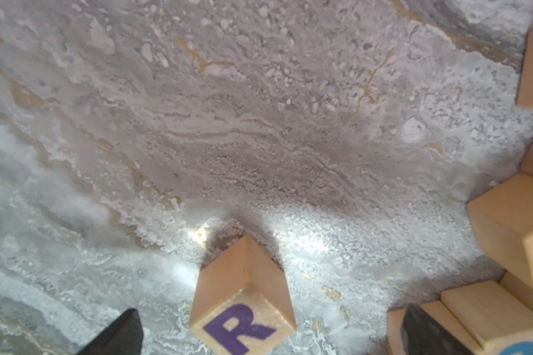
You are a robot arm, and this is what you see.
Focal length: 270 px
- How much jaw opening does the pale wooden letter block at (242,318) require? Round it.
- Something like 4 centimetres.
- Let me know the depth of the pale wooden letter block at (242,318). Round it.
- About 10 centimetres.
